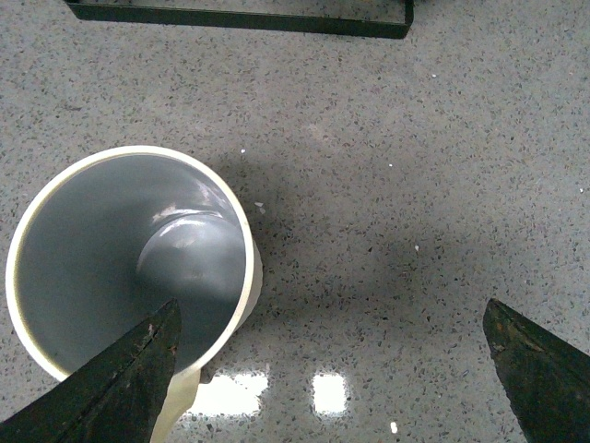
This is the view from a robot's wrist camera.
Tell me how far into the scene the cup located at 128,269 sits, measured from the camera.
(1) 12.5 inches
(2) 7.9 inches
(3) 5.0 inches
2
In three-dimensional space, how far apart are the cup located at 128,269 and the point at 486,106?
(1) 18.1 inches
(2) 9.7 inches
2
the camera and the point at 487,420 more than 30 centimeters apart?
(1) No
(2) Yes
1
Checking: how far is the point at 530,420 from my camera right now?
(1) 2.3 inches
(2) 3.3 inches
2
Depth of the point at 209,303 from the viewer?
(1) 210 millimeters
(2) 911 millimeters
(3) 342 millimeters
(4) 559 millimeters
1
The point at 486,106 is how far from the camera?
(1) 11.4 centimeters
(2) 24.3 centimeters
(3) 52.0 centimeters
2
